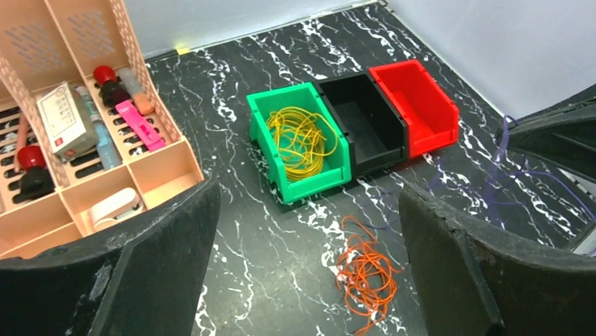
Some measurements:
**which way would the peach slotted organiser located at (166, 167) have to go, left or right, to be in the middle of the frame horizontally?**
right

**Horizontally in the image, is the peach slotted organiser located at (166, 167) on the left or the right of the open green plastic bin located at (261, 130)?**
left

